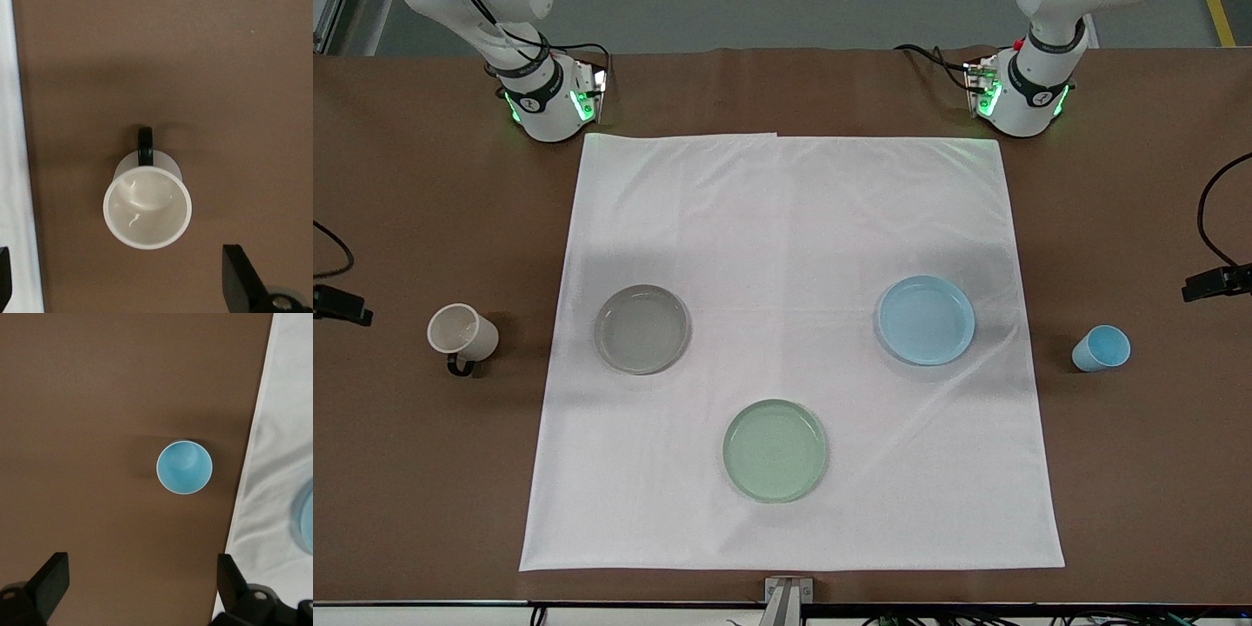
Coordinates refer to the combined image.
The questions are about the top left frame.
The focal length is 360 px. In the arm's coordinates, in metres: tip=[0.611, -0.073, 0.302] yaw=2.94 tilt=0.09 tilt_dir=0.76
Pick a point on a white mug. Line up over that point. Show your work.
White mug: pixel (148, 207)
Where the gripper would land: (141, 125)
Gap right in the picture ≈ 0.008 m
Gap up in the picture ≈ -0.112 m
Picture right, in the arm's axes = (cos(yaw), sin(yaw)) = (cos(2.94), sin(2.94)) = (-0.980, 0.200)
Picture up, in the arm's axes = (-sin(yaw), cos(yaw)) = (-0.200, -0.980)
Move = gap right * picture right + gap up * picture up = 0.008 * (-0.980, 0.200) + (-0.112) * (-0.200, -0.980) = (0.015, 0.111) m
Goal = tip + move = (0.611, -0.073) + (0.015, 0.111) = (0.626, 0.038) m
Distance to move = sqrt(0.015^2 + 0.111^2) = 0.112 m
Lined up before the move (within 0.02 m)? 0.112 >= 0.02, so no
